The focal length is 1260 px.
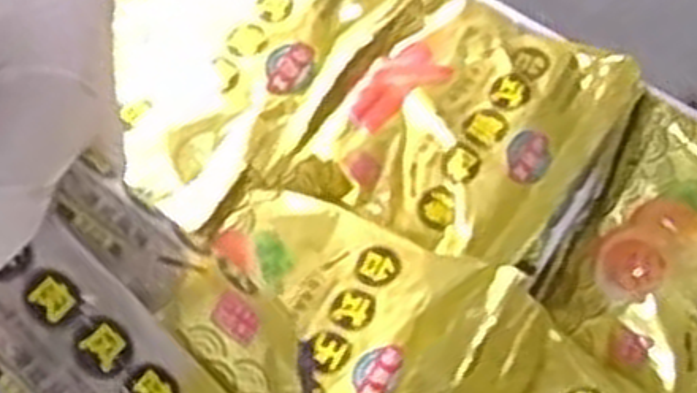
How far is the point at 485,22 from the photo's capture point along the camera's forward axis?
1.671ft

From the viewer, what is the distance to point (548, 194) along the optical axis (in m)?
0.479

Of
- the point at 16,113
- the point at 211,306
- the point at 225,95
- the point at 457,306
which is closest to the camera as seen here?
the point at 16,113

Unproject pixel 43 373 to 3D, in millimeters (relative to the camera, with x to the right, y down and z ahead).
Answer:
(-68, 40, 281)

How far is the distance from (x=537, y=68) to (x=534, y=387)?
0.423 ft

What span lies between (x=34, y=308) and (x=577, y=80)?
0.277m

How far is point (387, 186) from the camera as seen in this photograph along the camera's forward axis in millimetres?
484

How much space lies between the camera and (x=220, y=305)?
31.4 centimetres

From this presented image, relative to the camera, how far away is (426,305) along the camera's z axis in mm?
447

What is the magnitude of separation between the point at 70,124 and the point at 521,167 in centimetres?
22.4

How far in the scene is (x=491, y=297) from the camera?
0.454 meters

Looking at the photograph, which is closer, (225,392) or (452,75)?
(225,392)

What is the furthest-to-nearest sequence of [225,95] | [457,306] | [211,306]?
[225,95]
[457,306]
[211,306]

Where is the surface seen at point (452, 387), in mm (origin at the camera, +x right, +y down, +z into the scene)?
(36, 66, 436)

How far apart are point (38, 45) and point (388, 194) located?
0.214 m

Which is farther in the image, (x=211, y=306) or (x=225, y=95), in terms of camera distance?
(x=225, y=95)

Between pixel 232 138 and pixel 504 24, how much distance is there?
122 millimetres

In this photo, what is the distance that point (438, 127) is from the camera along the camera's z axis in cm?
48.5

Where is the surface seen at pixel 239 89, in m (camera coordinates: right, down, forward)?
(-0.042, -0.042, 0.496)

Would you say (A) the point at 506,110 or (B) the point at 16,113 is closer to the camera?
(B) the point at 16,113

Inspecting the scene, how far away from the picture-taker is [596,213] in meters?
0.489

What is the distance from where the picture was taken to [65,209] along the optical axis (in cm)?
30.3
